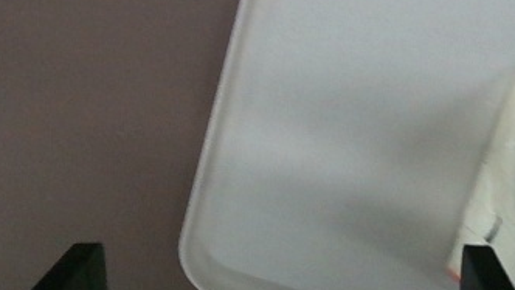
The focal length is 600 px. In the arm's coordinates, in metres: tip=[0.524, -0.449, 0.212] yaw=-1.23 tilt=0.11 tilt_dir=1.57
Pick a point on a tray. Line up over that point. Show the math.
Tray: at (345, 98)
Where the gripper would land: (347, 100)
Error right in the picture ~ -0.002 m
Error up in the picture ~ 0.002 m
Picture right, in the arm's axes = (cos(yaw), sin(yaw)) = (cos(-1.23), sin(-1.23)) = (0.334, -0.942)
Picture up, in the arm's axes = (-sin(yaw), cos(yaw)) = (0.942, 0.334)
Move = error right * picture right + error up * picture up = -0.002 * (0.334, -0.942) + 0.002 * (0.942, 0.334) = (0.001, 0.003) m
Target = tip + move = (0.524, -0.449) + (0.001, 0.003) = (0.525, -0.446) m
Length of the move = sqrt(0.001**2 + 0.003**2) = 0.003 m
Lined up before the move (within 0.02 m)? 0.003 < 0.02, so yes
